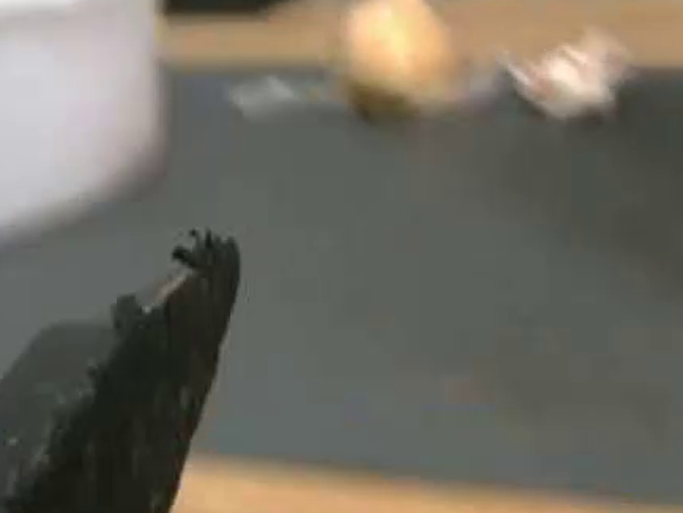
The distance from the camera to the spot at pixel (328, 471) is 27 cm.
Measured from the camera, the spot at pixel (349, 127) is 52 cm away.
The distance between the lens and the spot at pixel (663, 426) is 25 cm.
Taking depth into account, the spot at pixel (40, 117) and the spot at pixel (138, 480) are 34 cm apart.
